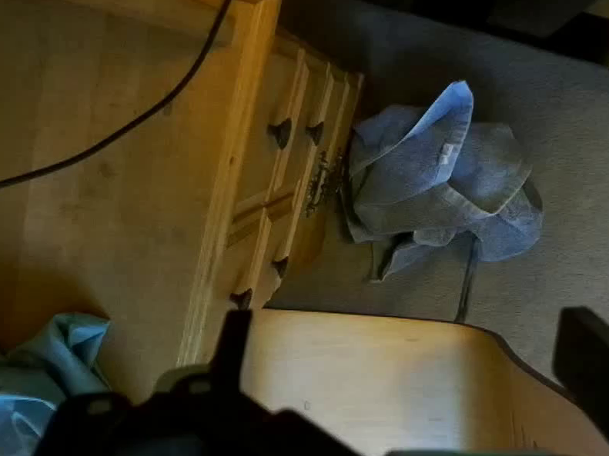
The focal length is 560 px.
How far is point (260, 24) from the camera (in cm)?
42.4
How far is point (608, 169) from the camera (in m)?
1.072
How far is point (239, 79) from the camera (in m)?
0.433
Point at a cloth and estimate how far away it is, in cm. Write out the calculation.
Position in the image: (438, 170)
Edges: (347, 220), (520, 155)
Size in the image = √((520 − 347)² + (220 − 155)²) = 185 px
Real size ≈ 33.1 cm
Depth = focal length × real size ÷ size in the image = 560 × 33.1 ÷ 185 = 100.2 cm
